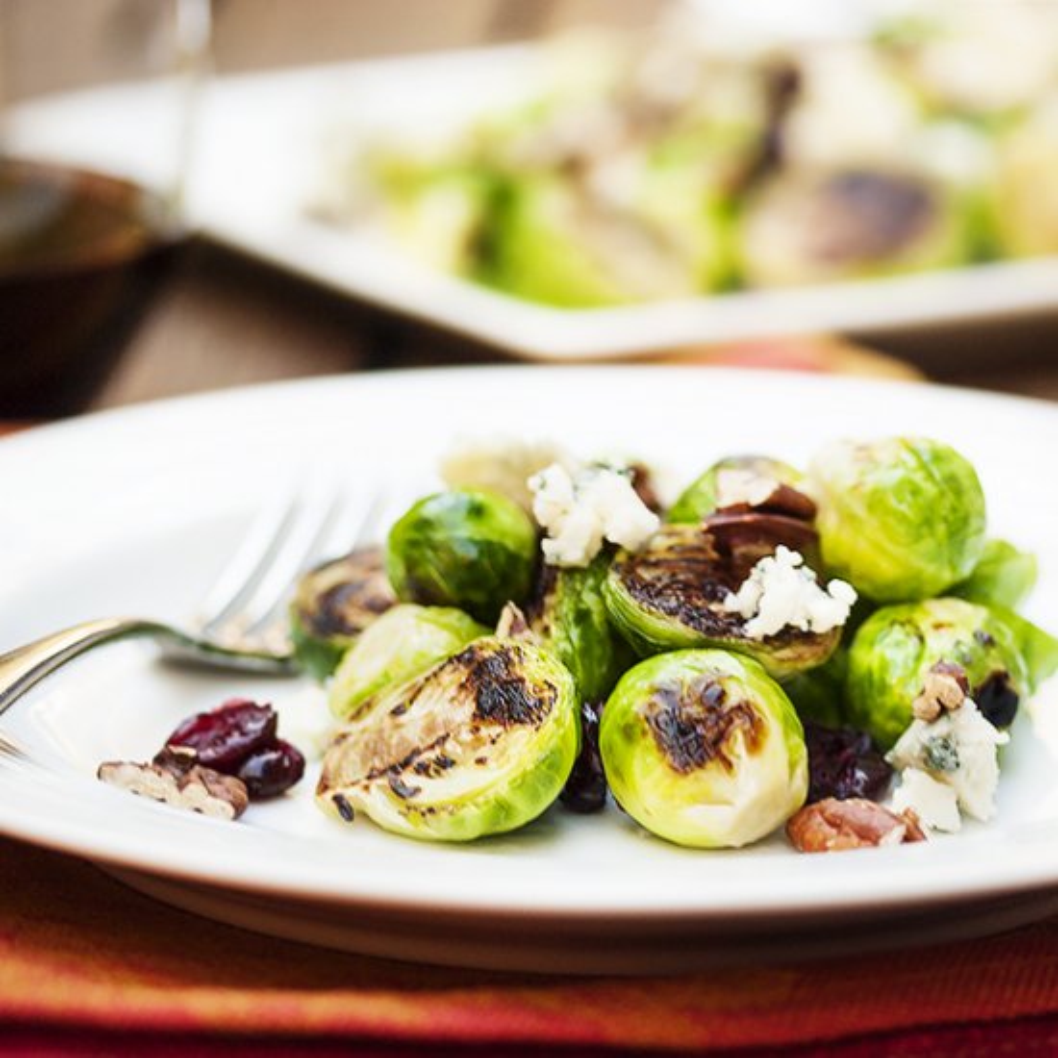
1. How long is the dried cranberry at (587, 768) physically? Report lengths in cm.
1.5 cm
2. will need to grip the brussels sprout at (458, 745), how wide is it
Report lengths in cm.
2.3 cm
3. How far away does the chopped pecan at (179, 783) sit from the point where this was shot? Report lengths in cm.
38.3 cm
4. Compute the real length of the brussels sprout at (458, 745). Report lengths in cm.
3.7 cm
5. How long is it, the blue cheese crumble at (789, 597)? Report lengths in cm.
1.7 cm
